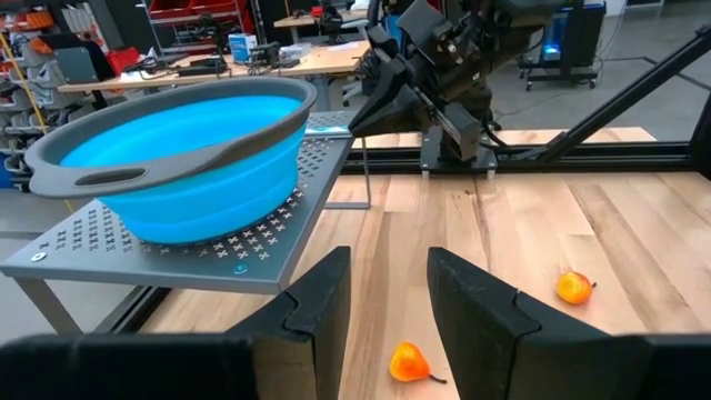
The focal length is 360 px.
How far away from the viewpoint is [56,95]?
2.218 metres

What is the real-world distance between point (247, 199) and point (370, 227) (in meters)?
0.292

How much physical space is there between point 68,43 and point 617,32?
16.742 feet

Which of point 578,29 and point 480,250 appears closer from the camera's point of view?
point 480,250

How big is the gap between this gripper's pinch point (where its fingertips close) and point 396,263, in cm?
34.7

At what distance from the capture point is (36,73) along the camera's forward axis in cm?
217.1

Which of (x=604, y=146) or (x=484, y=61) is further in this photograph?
(x=604, y=146)

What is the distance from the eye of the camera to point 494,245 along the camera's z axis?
1.504 ft

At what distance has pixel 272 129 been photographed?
218 mm

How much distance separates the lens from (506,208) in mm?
523

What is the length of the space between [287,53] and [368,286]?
6.419 feet

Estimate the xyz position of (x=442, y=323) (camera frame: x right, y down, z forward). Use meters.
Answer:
(0.021, 0.031, 0.091)

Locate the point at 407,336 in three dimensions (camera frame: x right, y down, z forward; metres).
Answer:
(0.049, 0.133, 0.360)

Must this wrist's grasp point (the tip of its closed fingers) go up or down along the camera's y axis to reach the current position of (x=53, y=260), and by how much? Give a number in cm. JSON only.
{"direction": "down", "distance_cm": 2.4}

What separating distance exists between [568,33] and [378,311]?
3949mm

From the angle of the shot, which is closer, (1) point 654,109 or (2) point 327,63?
(2) point 327,63

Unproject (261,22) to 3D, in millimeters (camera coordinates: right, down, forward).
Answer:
(-1067, -1992, 3937)

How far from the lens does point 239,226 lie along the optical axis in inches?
10.15

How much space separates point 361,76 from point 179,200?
1.850 m

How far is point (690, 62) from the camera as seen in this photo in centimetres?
47.6

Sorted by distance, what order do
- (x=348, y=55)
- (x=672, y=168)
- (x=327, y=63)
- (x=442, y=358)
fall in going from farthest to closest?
(x=348, y=55) > (x=327, y=63) > (x=672, y=168) > (x=442, y=358)

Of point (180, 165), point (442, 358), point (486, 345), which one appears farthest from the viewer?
point (442, 358)

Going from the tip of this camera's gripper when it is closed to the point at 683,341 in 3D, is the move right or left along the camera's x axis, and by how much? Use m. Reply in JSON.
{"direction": "right", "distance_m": 0.022}

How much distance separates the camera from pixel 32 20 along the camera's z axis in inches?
82.06

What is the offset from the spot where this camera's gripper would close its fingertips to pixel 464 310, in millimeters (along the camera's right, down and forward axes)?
(13, 4, -32)

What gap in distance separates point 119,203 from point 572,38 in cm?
413.9

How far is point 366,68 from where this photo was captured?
1.912 meters
